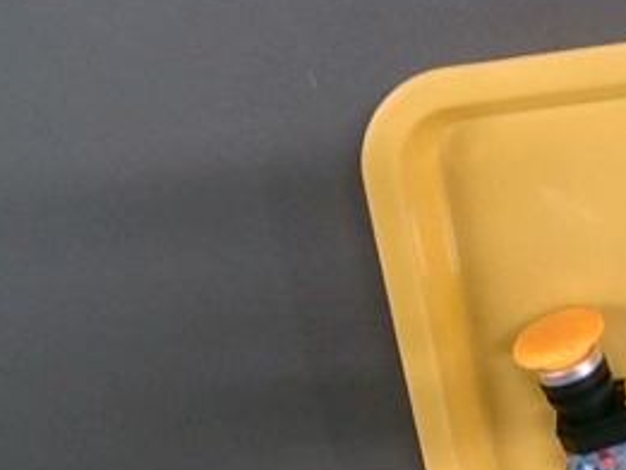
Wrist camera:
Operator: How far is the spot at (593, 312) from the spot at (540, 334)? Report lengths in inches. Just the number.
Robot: 0.9
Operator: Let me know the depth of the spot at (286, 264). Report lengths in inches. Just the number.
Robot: 16.3
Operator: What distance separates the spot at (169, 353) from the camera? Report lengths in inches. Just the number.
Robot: 17.5
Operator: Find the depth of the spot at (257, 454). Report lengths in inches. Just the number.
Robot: 17.7
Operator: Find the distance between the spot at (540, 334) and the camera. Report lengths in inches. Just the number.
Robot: 14.4
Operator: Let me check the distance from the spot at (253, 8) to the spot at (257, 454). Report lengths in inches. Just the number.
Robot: 8.1
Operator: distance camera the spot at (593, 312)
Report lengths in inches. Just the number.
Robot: 14.5
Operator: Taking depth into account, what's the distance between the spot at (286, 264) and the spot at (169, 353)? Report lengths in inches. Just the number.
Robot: 3.0
